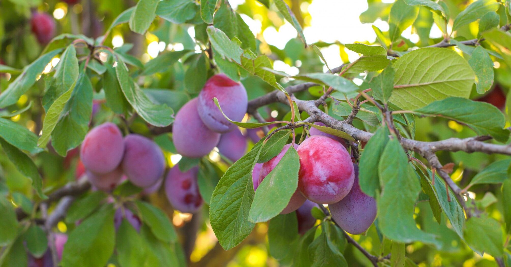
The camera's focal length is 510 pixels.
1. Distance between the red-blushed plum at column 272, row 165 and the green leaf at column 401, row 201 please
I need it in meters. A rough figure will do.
About 0.11 meters.
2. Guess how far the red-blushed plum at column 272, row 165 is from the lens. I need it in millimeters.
Somewhere near 398 millimeters.
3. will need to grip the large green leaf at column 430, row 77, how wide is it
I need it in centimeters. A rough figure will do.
Approximately 4 centimeters.
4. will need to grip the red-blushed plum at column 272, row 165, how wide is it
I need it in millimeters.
Maybe 44 millimeters.
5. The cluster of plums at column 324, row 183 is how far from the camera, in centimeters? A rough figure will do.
Around 37 centimeters.
